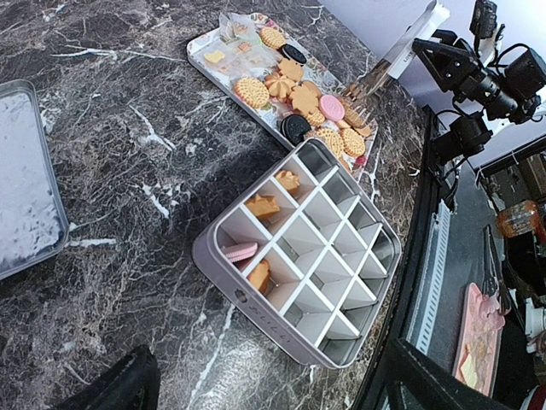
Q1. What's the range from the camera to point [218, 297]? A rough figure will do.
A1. 10 in from the camera.

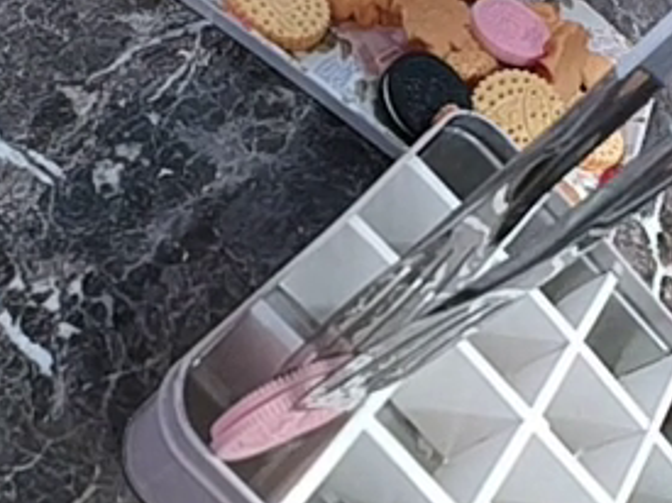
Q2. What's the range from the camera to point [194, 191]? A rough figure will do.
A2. 12 in from the camera.

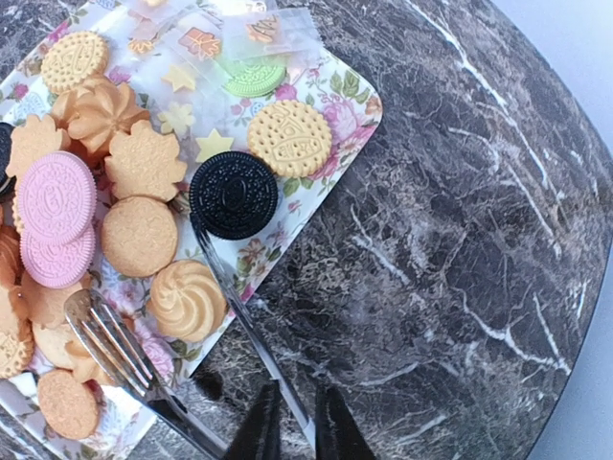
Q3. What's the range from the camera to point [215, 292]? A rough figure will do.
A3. 6 in from the camera.

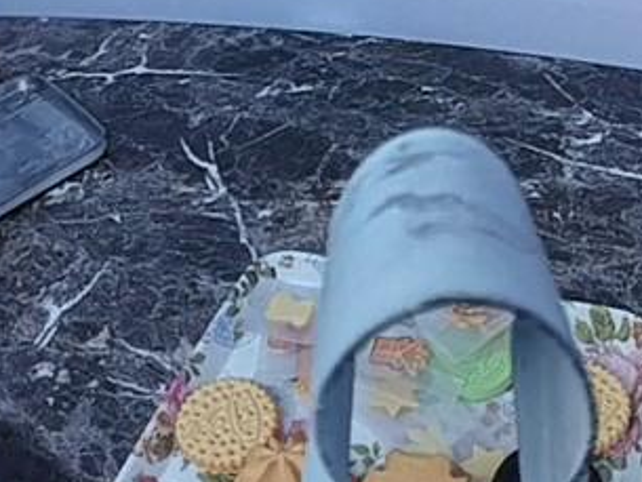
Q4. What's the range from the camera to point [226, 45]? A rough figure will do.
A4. 24 in from the camera.

